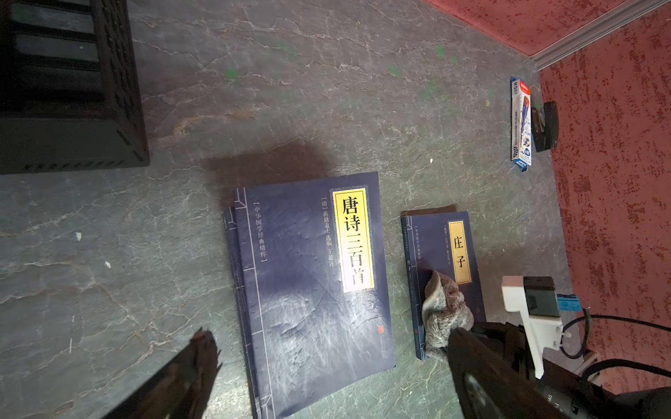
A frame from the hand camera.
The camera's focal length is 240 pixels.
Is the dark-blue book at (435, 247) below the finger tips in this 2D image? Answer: no
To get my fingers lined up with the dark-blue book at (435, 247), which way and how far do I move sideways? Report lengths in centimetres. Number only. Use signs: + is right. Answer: 15.6
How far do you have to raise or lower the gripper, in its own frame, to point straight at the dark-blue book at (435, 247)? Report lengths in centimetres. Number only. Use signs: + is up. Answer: -12.3
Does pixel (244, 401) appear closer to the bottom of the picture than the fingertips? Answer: yes
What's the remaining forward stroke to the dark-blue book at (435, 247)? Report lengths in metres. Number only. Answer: 0.231
